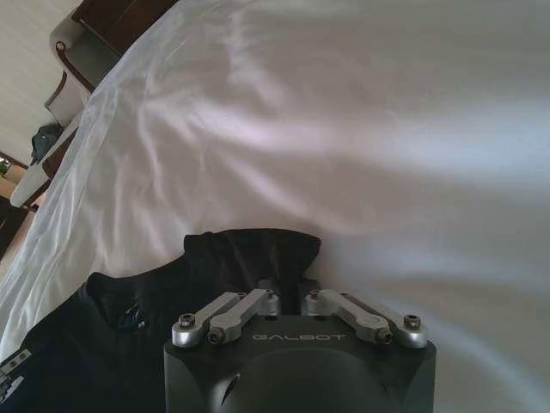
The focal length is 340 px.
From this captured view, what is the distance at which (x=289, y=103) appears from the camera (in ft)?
1.009

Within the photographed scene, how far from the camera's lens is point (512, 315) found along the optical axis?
0.141 metres

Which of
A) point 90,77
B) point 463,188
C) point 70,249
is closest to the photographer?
point 463,188

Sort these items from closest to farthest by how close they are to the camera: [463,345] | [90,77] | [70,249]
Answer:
[463,345], [70,249], [90,77]

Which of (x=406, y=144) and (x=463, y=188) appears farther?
(x=406, y=144)

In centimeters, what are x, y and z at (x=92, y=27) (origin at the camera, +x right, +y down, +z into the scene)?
(-133.5, -135.6, 248.1)

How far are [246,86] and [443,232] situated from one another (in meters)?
0.282

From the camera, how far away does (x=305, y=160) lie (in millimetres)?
279

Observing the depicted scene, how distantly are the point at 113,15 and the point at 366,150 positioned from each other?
2864 millimetres

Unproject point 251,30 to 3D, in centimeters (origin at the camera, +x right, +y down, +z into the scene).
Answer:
(-2.7, -24.7, 46.0)

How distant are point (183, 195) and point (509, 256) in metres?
0.310

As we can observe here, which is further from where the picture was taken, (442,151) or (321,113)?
(321,113)

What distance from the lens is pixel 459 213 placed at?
0.178m

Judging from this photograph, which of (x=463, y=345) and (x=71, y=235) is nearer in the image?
(x=463, y=345)

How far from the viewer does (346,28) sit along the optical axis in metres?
0.320

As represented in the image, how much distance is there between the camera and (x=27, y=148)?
3.697 metres

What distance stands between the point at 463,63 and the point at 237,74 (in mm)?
274

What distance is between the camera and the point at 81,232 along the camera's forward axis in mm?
536

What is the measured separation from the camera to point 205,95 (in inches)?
17.89

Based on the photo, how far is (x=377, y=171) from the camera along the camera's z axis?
8.92 inches

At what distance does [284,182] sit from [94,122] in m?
0.952

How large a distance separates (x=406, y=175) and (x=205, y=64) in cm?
43.2

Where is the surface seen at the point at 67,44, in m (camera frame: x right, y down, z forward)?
(-1.428, -1.159, 2.331)
